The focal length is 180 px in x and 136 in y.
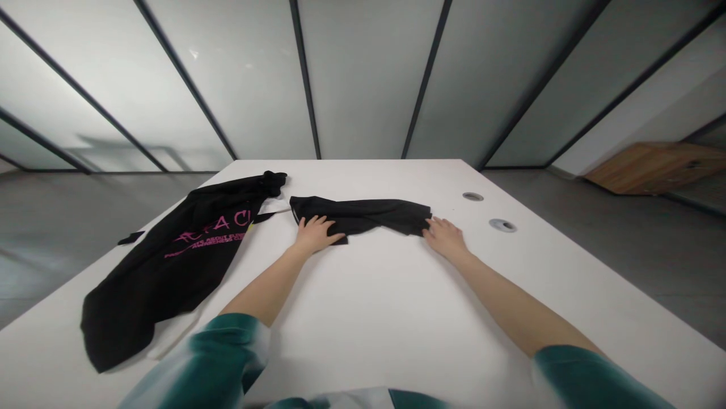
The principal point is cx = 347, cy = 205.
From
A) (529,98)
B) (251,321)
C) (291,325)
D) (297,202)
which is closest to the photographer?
(251,321)

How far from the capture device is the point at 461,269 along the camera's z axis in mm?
375

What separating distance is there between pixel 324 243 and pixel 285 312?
0.608 ft

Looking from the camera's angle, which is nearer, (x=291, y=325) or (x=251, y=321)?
(x=251, y=321)

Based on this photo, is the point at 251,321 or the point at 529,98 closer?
the point at 251,321

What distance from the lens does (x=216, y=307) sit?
34.7 centimetres

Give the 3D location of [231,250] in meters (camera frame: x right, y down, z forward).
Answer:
(-0.285, 0.146, 0.434)

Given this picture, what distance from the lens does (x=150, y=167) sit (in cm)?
241.8

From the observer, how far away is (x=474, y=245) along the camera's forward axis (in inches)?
18.13

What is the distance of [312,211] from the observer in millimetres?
543

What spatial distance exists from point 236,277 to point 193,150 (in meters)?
2.337

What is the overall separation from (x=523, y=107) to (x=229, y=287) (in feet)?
8.819

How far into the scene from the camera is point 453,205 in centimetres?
61.1

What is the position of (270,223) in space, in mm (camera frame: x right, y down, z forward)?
(-241, 73, 551)

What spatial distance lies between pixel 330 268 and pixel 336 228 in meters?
0.142

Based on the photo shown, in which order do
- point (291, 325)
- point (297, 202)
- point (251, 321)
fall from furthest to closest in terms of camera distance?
point (297, 202), point (291, 325), point (251, 321)

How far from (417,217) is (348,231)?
8.77 inches

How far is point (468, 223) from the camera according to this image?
53.0cm

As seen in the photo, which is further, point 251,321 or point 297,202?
point 297,202

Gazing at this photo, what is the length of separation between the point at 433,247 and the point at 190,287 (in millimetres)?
542

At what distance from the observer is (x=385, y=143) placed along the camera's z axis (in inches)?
78.09

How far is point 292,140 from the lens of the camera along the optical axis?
76.59 inches

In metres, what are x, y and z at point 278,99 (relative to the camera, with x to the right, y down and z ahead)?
(-0.642, -1.295, 1.628)
